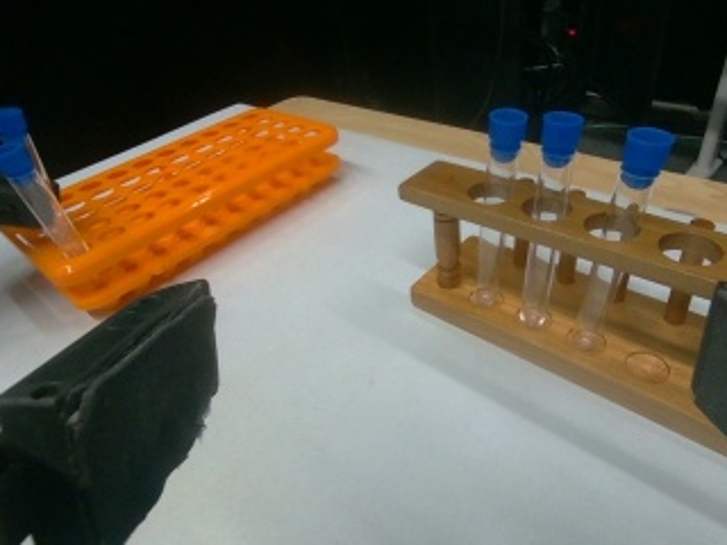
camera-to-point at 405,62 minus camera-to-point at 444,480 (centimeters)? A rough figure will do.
The point at 405,62 is farther by 137 cm.
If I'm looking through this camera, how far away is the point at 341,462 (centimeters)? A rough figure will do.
The point at 341,462 sits about 23 cm away.
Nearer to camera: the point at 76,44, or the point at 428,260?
The point at 428,260, I think.
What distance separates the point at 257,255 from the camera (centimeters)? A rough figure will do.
Approximately 38 cm.
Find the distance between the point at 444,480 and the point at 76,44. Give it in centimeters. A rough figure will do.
My estimate is 119 cm.
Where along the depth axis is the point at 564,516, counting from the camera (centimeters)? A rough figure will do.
Close to 19 cm.
